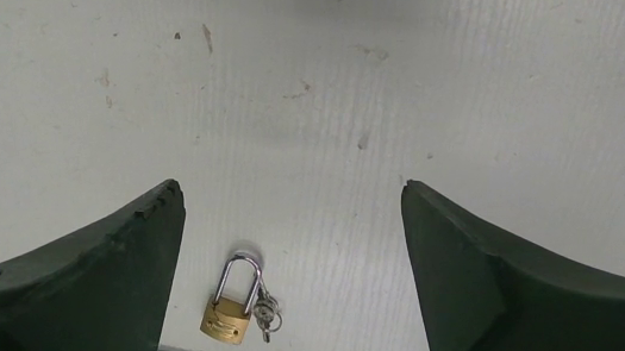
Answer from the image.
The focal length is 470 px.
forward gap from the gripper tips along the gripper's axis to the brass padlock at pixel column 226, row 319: 1.8 cm
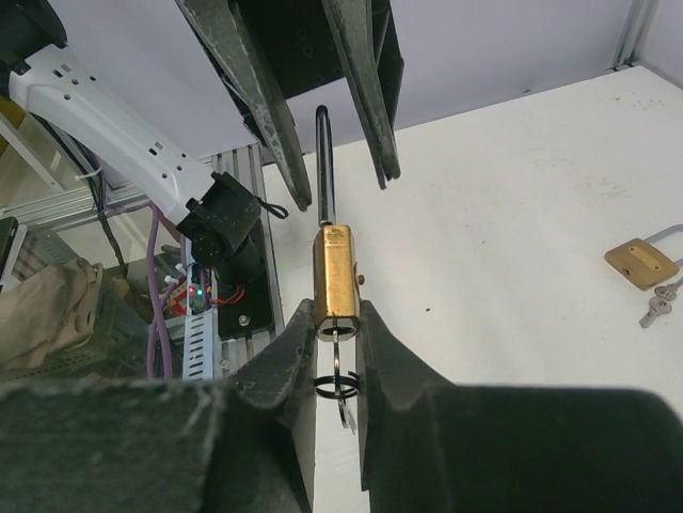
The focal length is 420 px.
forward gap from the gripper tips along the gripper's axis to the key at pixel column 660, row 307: 16.0 cm
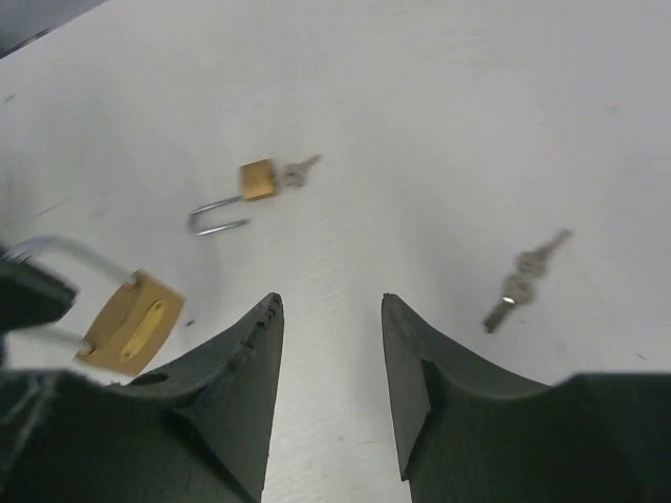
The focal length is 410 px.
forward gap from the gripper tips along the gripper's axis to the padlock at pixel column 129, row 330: 2.9 cm
